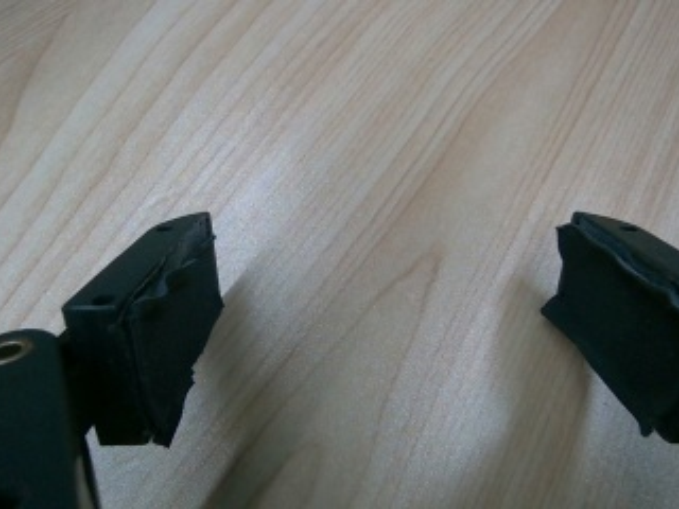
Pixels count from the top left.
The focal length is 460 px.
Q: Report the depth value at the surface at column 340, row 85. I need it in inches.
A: 5.1
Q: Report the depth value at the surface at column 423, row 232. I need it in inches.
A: 4.3
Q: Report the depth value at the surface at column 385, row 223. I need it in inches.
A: 4.4
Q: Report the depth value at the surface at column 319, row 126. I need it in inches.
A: 4.9
